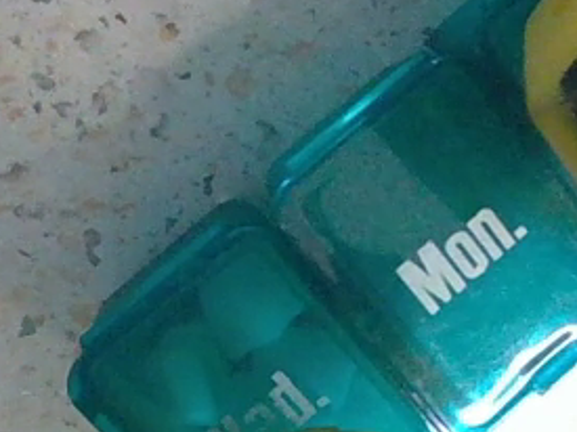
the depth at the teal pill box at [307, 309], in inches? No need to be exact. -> About 4 in from the camera.
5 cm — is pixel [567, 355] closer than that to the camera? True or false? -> false
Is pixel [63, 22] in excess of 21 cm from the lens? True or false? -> false
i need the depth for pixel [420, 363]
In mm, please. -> I'd say 96 mm.
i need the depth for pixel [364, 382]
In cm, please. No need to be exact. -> Pixel [364, 382] sits about 10 cm away.
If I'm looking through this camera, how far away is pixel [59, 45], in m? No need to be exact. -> I'd estimate 0.11 m.
